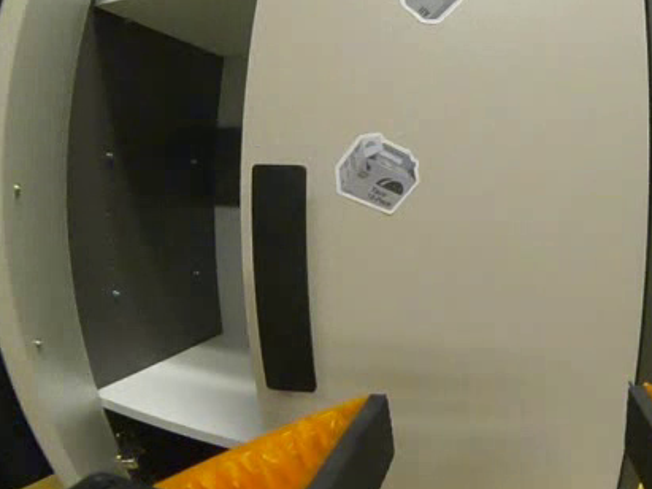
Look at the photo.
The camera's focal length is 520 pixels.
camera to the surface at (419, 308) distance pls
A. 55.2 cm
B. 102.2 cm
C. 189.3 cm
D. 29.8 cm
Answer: D
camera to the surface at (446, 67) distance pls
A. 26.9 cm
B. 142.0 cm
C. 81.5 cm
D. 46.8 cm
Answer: A
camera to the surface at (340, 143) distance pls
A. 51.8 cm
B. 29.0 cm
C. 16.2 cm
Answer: B
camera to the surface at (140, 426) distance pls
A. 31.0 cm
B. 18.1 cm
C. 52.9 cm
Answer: C
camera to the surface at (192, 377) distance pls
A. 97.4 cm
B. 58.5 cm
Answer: B
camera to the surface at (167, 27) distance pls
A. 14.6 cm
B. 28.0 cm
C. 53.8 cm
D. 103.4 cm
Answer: C
